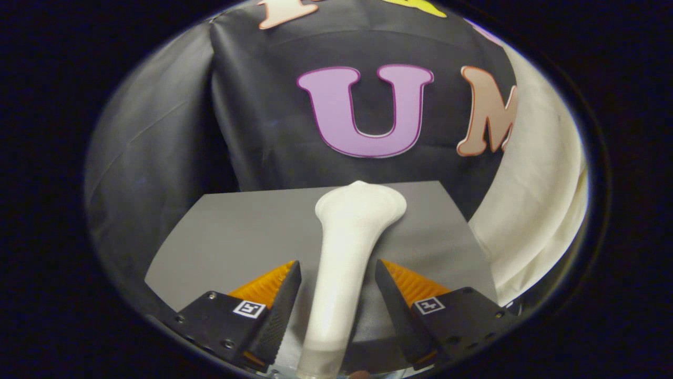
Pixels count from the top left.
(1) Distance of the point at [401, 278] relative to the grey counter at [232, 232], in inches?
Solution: Approximately 10.4 inches.
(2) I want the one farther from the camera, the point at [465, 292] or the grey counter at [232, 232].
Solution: The grey counter at [232, 232].
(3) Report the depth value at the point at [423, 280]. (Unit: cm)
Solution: Approximately 9.4 centimetres.
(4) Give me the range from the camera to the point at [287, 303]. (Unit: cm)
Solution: Approximately 9.0 centimetres.
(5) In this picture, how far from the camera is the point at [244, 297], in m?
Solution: Approximately 0.071 metres.
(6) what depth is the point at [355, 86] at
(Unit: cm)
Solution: Approximately 33.6 centimetres.
